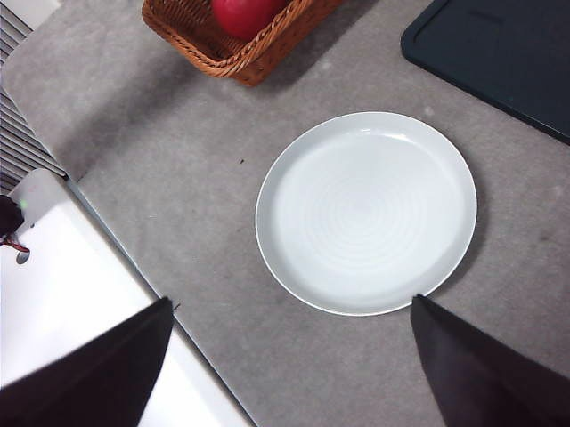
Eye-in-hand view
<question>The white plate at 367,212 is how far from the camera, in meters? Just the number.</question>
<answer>0.350</answer>
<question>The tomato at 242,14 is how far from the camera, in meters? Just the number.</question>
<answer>0.418</answer>
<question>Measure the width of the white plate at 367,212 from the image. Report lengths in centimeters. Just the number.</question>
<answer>18.4</answer>
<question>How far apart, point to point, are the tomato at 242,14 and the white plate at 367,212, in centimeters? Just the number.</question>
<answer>24.6</answer>
